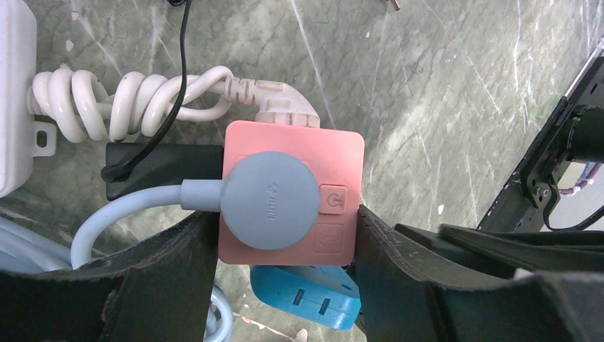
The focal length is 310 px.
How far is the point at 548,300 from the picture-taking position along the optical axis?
0.036m

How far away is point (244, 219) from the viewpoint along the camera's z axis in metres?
0.109

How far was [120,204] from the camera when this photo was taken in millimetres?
116

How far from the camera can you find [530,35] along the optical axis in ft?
1.006

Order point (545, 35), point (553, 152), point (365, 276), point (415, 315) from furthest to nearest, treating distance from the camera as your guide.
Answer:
1. point (553, 152)
2. point (545, 35)
3. point (365, 276)
4. point (415, 315)

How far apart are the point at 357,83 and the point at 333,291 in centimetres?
14.5

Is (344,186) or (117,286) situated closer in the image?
(117,286)

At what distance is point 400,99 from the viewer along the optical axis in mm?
243

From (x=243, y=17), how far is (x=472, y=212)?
29.8 cm

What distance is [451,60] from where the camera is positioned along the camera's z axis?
26.1cm

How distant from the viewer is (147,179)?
0.459ft

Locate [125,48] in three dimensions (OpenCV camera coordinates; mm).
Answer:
(-86, -61, 150)

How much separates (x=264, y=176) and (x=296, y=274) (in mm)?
54

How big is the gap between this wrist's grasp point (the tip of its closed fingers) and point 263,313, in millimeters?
119

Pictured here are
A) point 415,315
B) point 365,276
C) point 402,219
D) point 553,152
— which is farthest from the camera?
point 553,152

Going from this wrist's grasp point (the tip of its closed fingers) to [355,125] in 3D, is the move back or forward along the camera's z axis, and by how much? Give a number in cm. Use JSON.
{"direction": "forward", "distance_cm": 7.8}

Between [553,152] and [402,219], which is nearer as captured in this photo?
[402,219]

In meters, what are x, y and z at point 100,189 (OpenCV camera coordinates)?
(-0.105, 0.008, 0.159)

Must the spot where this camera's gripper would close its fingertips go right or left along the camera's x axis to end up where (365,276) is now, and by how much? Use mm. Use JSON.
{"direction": "right", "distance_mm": 30}

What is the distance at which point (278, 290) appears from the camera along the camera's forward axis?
0.458 ft

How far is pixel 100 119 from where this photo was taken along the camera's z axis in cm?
13.5

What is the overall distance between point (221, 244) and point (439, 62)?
0.230 m

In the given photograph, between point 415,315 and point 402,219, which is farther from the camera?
point 402,219

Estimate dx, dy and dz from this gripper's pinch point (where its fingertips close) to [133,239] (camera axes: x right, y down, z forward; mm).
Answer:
(-89, 20, 23)

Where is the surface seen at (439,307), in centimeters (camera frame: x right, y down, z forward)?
(2.5, 2.5, 5.6)

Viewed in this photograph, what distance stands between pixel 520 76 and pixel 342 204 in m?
0.300

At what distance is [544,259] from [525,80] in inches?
11.08
